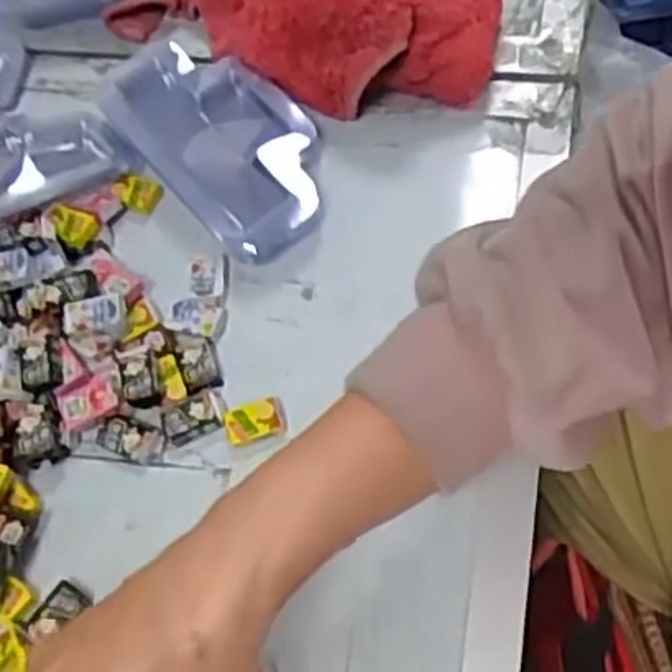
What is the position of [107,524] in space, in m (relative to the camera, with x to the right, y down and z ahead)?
(-0.101, 0.087, 0.434)

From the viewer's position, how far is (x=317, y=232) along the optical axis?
48.2cm

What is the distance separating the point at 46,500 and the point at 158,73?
9.24 inches

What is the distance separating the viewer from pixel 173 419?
0.448m

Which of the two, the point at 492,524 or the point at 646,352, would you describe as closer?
the point at 646,352

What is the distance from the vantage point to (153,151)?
19.73 inches

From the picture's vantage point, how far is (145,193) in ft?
1.668

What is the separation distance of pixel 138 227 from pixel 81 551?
0.569ft

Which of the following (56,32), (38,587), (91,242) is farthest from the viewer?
(56,32)

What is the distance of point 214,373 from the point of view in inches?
17.97

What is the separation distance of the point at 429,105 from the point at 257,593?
0.991 ft

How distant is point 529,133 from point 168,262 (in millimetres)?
202

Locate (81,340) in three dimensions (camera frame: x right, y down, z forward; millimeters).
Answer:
(-118, 4, 462)

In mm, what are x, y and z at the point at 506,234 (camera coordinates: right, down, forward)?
(63, -37, 331)

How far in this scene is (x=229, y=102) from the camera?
1.698 ft

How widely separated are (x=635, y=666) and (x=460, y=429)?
0.297 meters

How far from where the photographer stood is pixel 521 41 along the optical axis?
51.3cm

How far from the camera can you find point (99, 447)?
17.88 inches

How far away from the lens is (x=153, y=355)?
456 millimetres

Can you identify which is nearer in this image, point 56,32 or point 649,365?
point 649,365

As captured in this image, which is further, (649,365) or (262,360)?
(262,360)

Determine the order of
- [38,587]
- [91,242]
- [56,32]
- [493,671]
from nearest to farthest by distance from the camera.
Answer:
[493,671] → [38,587] → [91,242] → [56,32]

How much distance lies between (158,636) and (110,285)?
0.218 meters
